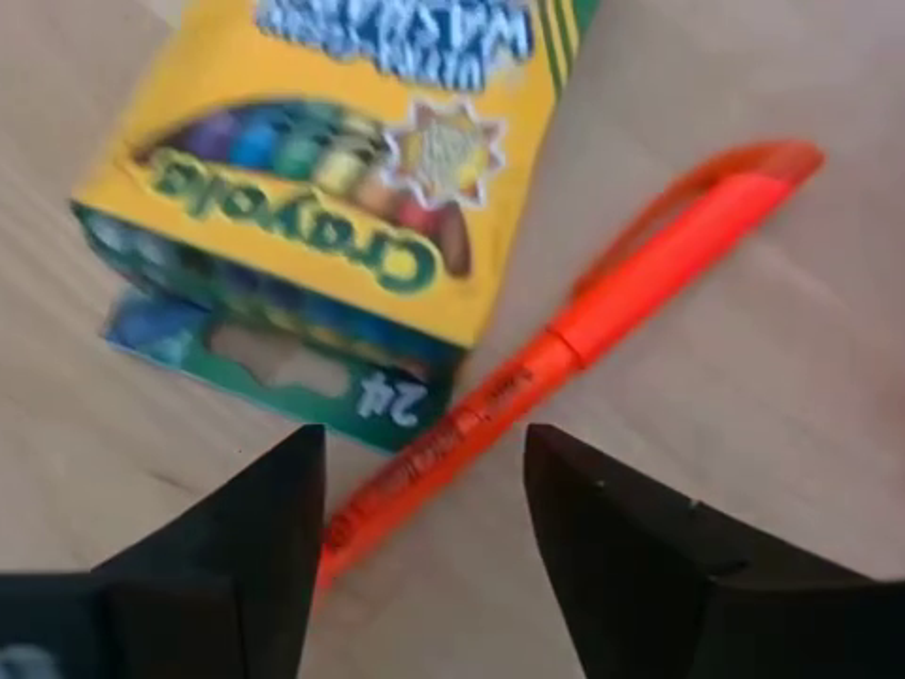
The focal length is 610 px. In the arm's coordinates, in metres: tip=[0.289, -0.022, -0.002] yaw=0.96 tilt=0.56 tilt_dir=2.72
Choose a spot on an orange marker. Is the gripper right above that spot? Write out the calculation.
Orange marker: pixel (749, 178)
Where the gripper would land: (426, 446)
Offset right in the picture: about 0.064 m
Offset up in the picture: about 0.052 m
Picture right, in the arm's axes = (cos(yaw), sin(yaw)) = (cos(0.96), sin(0.96)) = (0.574, 0.819)
Picture up, in the arm's axes = (-sin(yaw), cos(yaw)) = (-0.819, 0.574)
Move = offset right * picture right + offset up * picture up = 0.064 * (0.574, 0.819) + 0.052 * (-0.819, 0.574) = (-0.006, 0.082) m
Target = tip + move = (0.289, -0.022) + (-0.006, 0.082) = (0.283, 0.060) m
Distance to move = sqrt((-0.006)^2 + 0.082^2) = 0.082 m
Lined up (within 0.02 m)? 0.082 >= 0.02, so no
